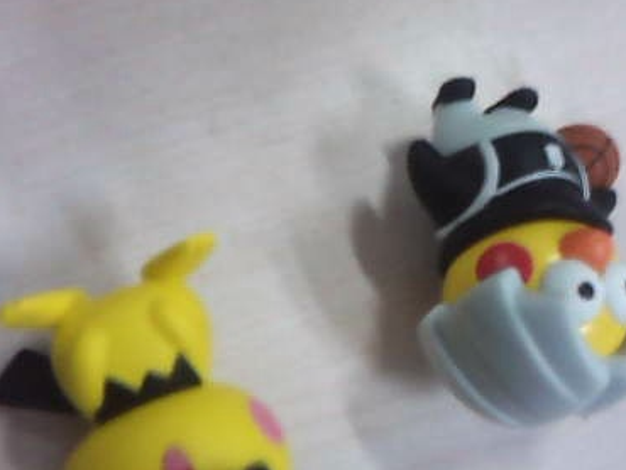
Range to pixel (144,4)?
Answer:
about 14.8 cm
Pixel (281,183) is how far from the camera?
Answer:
about 14.5 cm
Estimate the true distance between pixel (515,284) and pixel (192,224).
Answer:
about 5.9 cm
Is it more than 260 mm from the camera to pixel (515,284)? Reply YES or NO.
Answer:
NO
